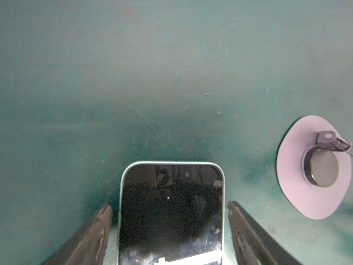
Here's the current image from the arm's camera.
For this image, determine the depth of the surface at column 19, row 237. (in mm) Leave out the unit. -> 88
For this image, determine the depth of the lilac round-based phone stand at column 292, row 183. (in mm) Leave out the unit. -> 137
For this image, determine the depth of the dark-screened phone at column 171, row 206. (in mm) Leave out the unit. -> 105
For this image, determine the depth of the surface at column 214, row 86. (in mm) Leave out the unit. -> 126
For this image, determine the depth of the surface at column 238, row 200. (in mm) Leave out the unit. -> 125
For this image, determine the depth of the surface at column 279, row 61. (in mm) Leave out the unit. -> 144
